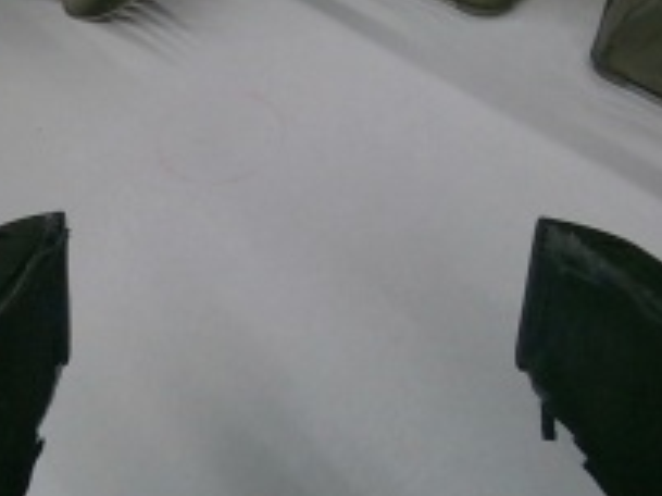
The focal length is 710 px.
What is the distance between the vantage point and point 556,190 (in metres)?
0.190

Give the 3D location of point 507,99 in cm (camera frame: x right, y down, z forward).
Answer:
(5.0, -4.3, 21.1)

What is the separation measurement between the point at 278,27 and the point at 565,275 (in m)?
0.170

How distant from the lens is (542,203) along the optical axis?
188 mm

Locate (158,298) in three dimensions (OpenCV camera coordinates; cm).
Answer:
(-4.4, 1.3, 17.6)

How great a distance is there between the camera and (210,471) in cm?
15.0

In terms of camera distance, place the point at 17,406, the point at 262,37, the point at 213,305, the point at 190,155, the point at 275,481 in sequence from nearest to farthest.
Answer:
the point at 17,406 < the point at 275,481 < the point at 213,305 < the point at 190,155 < the point at 262,37

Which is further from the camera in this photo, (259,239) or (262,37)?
(262,37)

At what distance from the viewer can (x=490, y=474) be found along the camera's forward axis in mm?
149

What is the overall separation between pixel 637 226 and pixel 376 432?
0.269ft

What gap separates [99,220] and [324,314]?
70 mm

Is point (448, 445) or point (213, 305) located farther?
point (213, 305)

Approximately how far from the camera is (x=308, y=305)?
0.569 feet

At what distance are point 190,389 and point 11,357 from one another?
0.091 m

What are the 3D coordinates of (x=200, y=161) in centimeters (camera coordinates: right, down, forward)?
(-3.8, -2.5, 20.4)

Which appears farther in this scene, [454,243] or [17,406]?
[454,243]

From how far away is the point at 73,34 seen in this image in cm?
24.5

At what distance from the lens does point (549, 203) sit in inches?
7.38

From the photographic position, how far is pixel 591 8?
23.6 centimetres

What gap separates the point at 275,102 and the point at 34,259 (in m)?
0.145

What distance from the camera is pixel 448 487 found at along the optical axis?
14.7cm

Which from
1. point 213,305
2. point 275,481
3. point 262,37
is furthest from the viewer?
point 262,37

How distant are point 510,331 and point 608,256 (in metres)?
0.080
